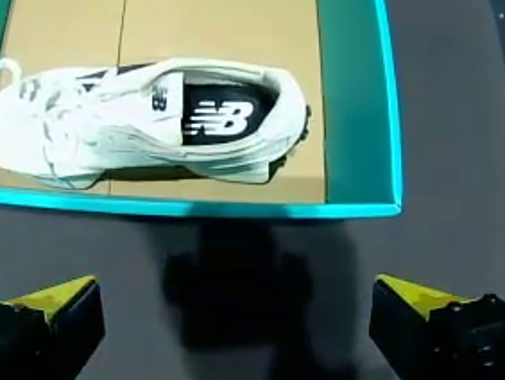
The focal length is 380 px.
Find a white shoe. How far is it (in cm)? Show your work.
Pixel: (142, 119)
Opposite edges: (144, 65), (144, 169)
Size in pixels = 169 - 65 = 104 px
Actual size ~ 7.5 cm
Depth = focal length * actual size / size in pixels = 380 * 7.5 / 104 = 27.4 cm
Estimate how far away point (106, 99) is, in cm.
26.4
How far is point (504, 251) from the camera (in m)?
0.38
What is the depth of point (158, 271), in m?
0.34
